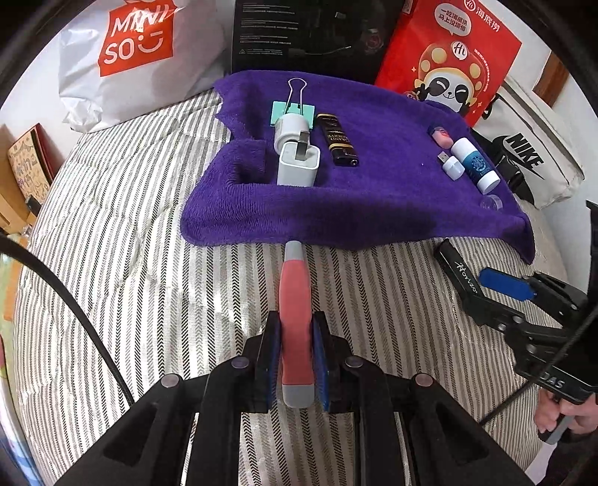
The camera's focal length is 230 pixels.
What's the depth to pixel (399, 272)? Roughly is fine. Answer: approximately 15 centimetres
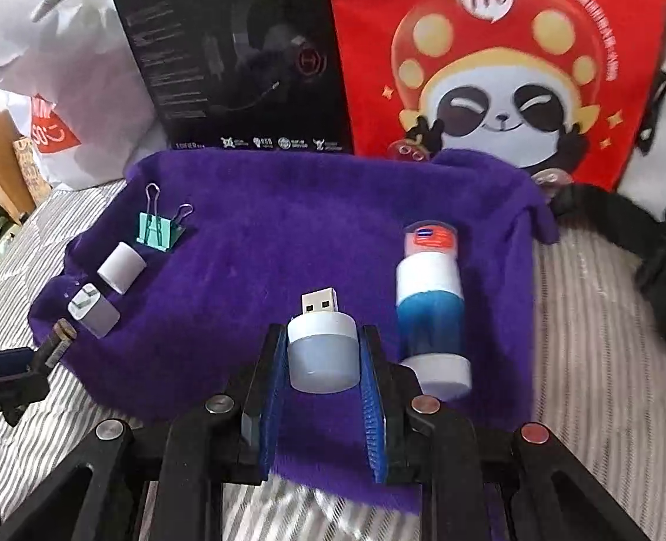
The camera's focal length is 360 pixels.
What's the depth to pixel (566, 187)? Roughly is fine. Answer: approximately 23 centimetres
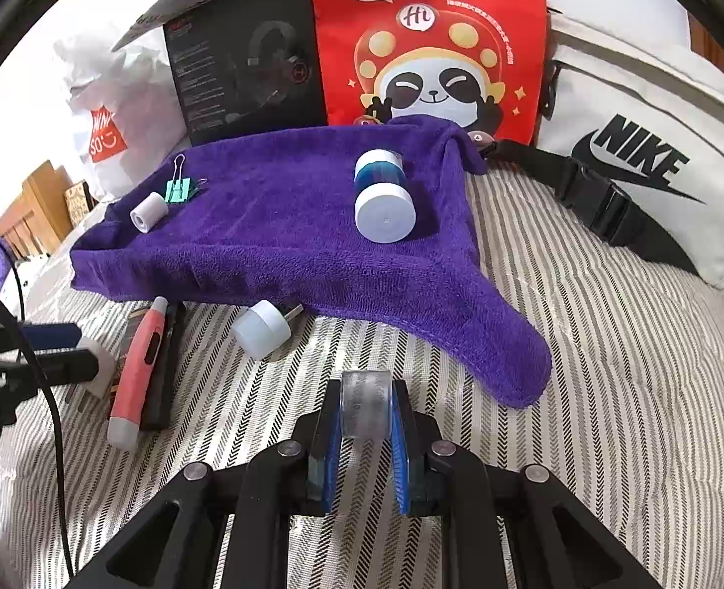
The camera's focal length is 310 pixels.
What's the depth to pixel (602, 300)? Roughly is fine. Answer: approximately 15 centimetres
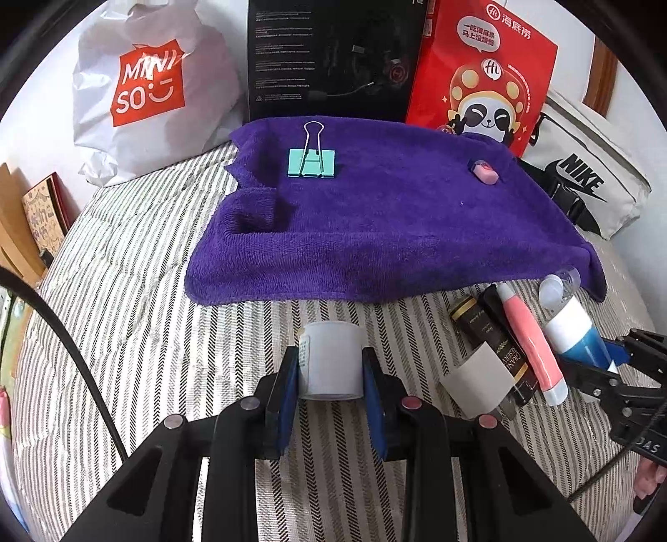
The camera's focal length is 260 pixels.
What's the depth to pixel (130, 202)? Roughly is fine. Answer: approximately 20 centimetres
